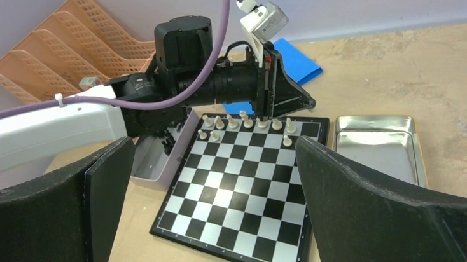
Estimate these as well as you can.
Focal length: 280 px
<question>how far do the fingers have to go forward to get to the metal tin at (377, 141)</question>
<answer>17.1 centimeters</answer>
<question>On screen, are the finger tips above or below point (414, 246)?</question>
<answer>above</answer>
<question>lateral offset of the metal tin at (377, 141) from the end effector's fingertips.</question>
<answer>27.2 centimeters to the right</answer>
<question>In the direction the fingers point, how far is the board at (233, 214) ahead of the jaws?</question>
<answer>7.7 centimeters</answer>
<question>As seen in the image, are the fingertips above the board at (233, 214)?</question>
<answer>yes</answer>
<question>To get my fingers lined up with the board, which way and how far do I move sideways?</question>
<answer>2.9 centimeters to the right</answer>
